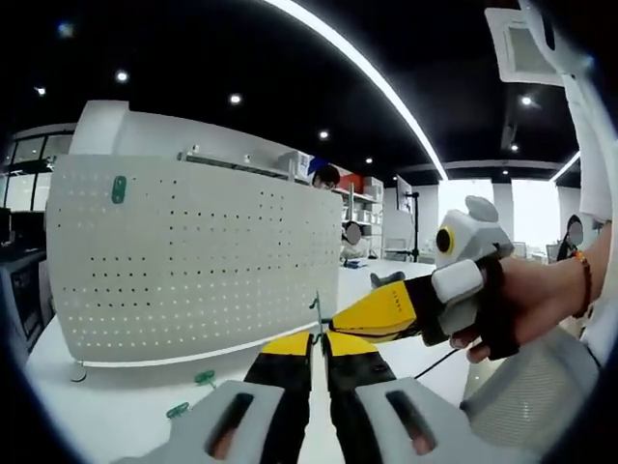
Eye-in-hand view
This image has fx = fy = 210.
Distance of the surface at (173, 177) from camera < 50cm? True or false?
True
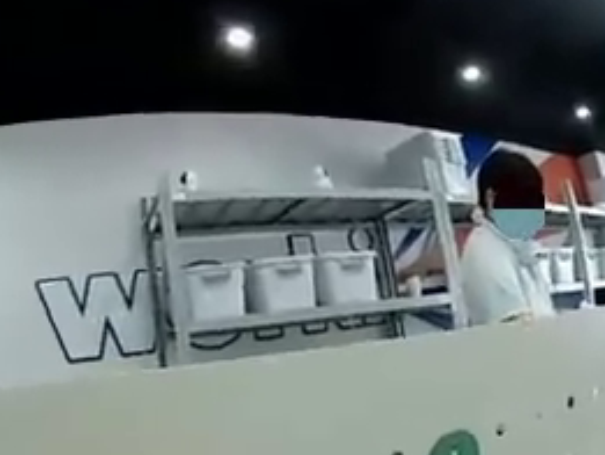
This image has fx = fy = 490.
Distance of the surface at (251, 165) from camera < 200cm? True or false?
False
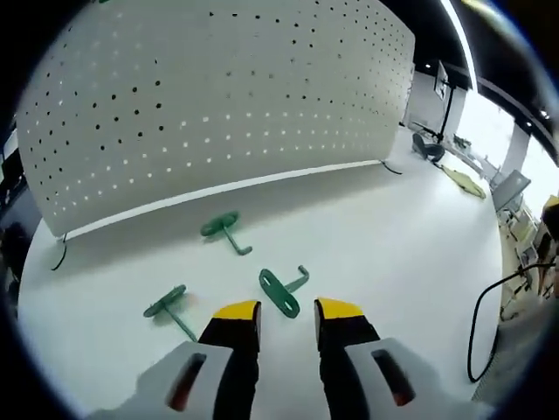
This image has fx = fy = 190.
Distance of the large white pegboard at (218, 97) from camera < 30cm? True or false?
True
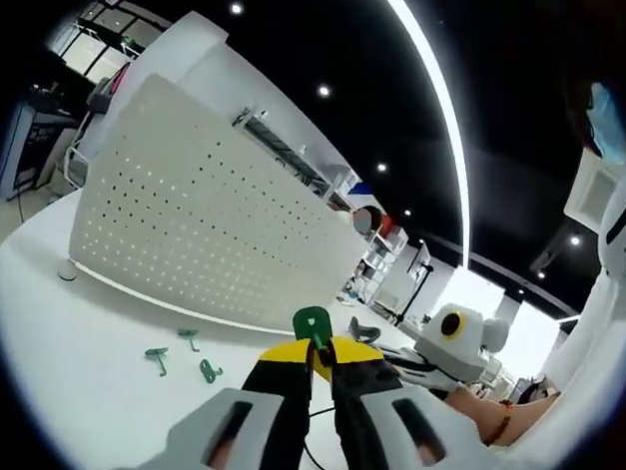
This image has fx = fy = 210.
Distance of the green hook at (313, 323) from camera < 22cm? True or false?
True
